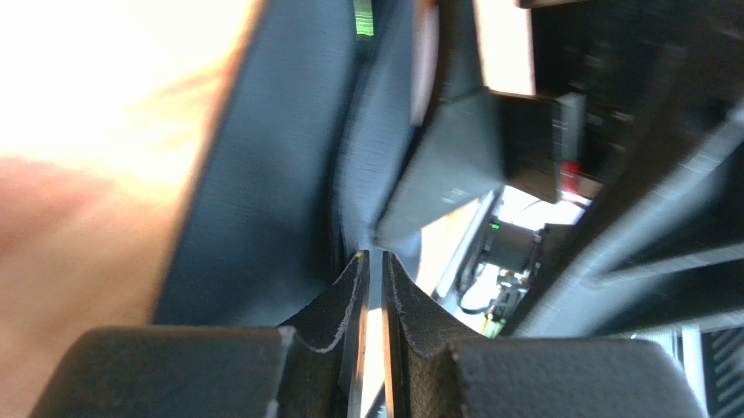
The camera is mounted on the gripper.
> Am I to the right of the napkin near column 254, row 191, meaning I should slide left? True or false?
true
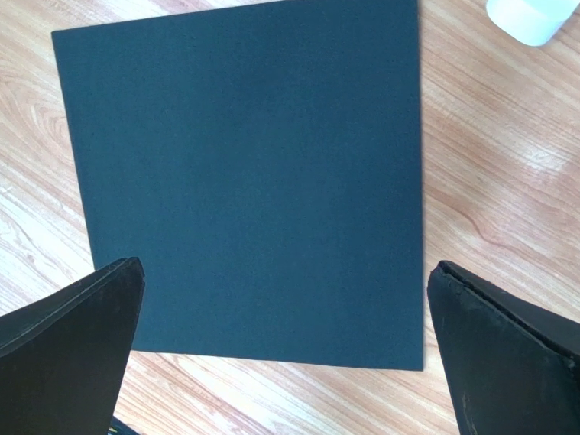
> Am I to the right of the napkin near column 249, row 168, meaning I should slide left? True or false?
true
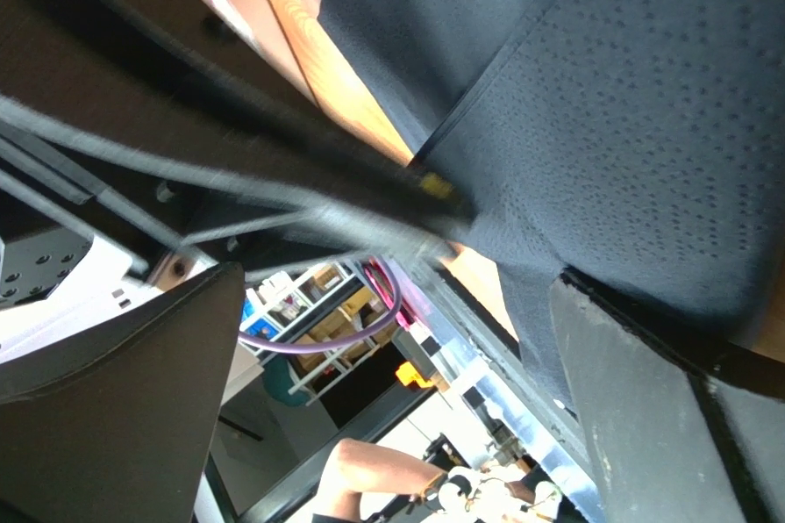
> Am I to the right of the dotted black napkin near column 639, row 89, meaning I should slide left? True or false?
false
